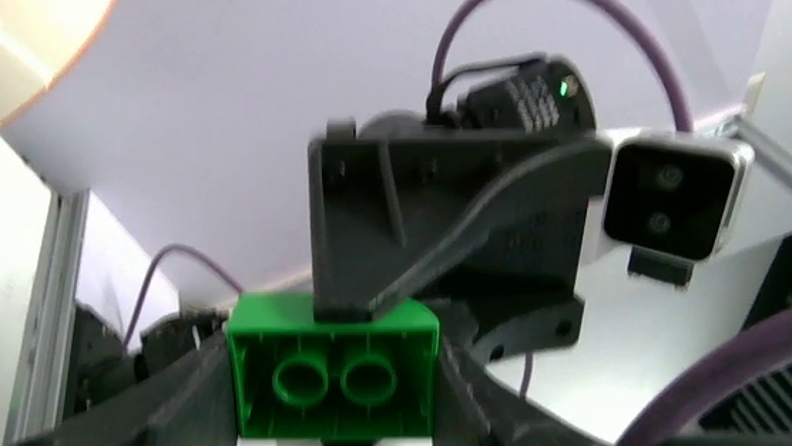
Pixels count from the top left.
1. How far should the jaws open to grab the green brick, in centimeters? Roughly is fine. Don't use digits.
Four centimetres.
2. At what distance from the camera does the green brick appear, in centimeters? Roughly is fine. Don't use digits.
Thirteen centimetres.
